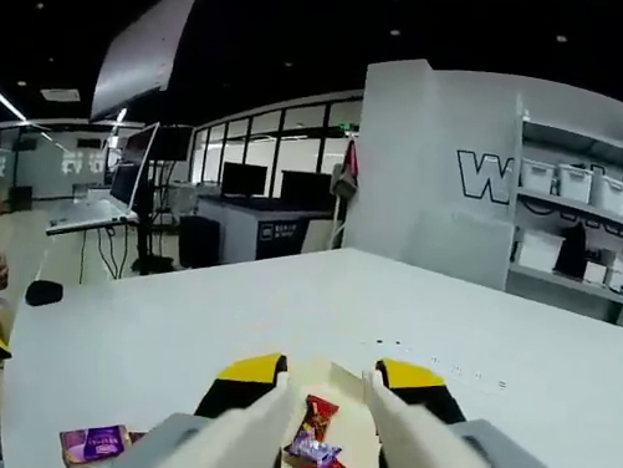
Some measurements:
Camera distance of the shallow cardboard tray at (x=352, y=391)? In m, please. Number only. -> 0.27
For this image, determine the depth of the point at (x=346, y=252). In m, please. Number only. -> 1.07
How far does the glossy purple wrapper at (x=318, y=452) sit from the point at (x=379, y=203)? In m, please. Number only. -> 2.56
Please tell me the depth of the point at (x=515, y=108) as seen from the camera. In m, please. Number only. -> 1.76
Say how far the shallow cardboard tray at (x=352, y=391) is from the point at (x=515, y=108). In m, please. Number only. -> 2.82
